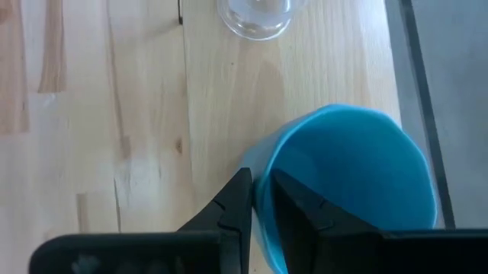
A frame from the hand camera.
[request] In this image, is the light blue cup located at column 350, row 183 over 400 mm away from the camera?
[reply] no
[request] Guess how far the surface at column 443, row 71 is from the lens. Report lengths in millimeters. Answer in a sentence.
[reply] The camera sees the surface at column 443, row 71 at a depth of 1391 mm.
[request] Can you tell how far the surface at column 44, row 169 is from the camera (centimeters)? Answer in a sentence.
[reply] From the lens, the surface at column 44, row 169 is about 30 cm away.
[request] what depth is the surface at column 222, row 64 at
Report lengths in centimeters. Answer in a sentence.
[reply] In this image, the depth of the surface at column 222, row 64 is roughly 20 cm.
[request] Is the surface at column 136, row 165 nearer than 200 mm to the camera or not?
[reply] no
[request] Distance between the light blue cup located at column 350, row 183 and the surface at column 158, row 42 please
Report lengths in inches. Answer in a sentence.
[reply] The distance from the light blue cup located at column 350, row 183 to the surface at column 158, row 42 is 12 in.
